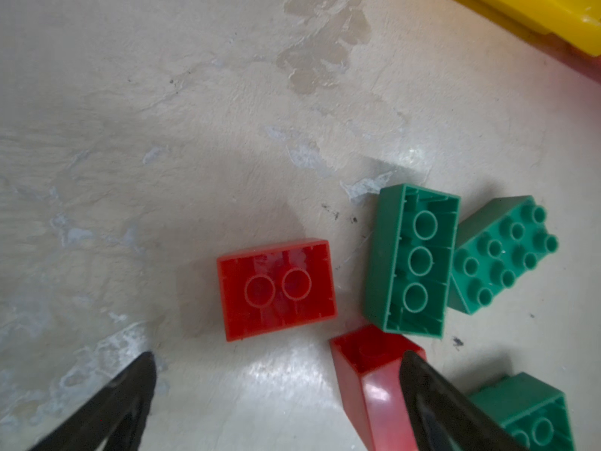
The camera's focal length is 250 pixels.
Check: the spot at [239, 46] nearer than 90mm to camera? No
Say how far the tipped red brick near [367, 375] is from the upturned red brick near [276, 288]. 50mm
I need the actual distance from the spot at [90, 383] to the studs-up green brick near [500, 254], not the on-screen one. 201mm
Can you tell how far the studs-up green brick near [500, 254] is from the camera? 136mm
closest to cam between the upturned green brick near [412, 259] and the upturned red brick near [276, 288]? The upturned red brick
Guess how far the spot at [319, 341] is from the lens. 136mm
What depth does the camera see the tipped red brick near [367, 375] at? 109mm
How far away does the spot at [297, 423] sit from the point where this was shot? 133mm
